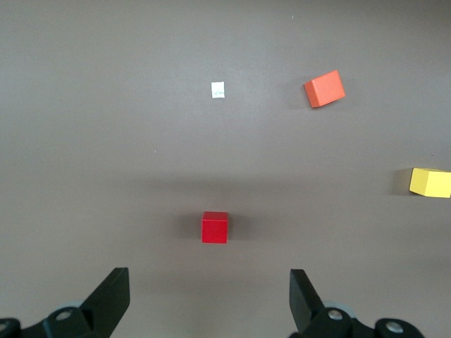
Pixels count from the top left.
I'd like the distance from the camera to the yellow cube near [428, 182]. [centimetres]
51.2 centimetres
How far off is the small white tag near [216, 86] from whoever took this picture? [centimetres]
52.1 centimetres
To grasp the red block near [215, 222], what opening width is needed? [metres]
0.049 metres
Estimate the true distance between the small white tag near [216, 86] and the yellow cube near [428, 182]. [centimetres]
44.1 centimetres
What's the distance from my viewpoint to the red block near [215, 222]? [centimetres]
52.3 centimetres
